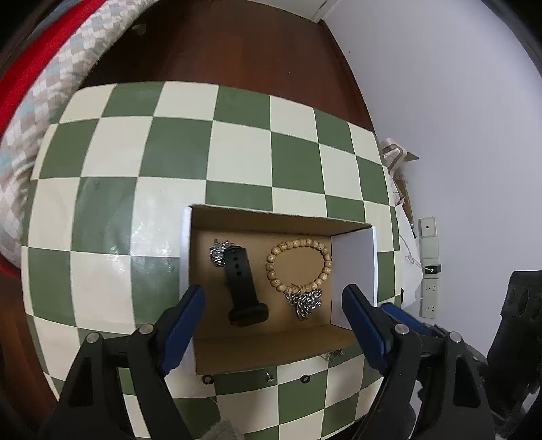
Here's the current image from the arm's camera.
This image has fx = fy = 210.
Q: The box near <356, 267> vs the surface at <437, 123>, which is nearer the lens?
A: The box near <356, 267>.
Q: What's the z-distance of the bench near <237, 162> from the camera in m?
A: Approximately 0.221 metres.
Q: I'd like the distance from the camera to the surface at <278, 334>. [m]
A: Approximately 0.206 metres.
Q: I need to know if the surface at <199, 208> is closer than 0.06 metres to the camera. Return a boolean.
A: False
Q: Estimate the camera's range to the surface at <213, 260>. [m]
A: Approximately 0.193 metres.
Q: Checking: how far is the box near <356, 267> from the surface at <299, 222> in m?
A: Approximately 0.089 metres.
